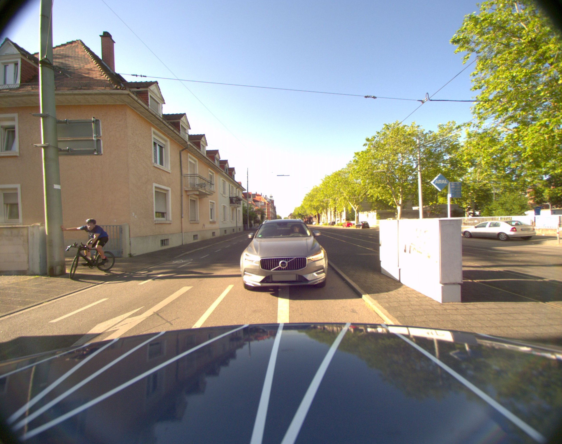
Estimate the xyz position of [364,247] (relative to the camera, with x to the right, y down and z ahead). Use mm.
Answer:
(4698, 1303, 11274)

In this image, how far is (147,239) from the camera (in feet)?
34.2

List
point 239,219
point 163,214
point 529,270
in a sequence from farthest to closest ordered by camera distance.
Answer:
point 239,219
point 163,214
point 529,270

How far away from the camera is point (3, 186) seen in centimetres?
923

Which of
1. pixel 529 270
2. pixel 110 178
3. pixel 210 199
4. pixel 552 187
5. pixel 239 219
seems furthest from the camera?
pixel 552 187

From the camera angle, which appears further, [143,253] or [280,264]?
[143,253]

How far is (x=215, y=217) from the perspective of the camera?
2095cm

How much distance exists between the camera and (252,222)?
43.8 metres

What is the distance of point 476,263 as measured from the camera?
21.8 ft

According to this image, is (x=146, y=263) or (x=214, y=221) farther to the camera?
(x=214, y=221)

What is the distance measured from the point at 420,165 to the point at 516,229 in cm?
1991

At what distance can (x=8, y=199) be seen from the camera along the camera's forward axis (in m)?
9.46

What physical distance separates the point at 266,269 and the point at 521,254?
10.9 m

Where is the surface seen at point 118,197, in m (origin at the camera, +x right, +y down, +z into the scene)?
(-7.62, -1.26, 9.22)

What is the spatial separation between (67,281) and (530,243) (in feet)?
74.8

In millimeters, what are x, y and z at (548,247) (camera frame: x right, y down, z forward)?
(14763, 1305, 10933)

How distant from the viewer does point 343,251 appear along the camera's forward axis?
9978 mm

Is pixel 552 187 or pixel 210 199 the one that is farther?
pixel 552 187

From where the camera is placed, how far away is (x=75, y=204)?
30.2ft

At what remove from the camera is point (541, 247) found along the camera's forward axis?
36.5ft

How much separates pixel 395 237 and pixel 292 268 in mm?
2566

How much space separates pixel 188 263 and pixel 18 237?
481cm

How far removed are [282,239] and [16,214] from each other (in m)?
13.4
